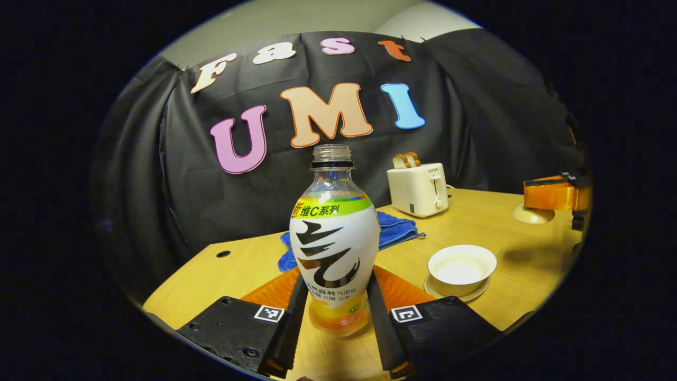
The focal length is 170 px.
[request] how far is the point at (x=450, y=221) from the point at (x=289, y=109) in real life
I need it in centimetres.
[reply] 75 cm
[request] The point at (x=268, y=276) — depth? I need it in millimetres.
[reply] 287 mm
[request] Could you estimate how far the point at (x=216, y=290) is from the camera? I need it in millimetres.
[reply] 224 mm
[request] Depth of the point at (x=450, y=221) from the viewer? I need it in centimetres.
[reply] 38 cm
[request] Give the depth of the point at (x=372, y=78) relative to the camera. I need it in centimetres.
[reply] 69 cm
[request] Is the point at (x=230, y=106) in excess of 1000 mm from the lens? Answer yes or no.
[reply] no
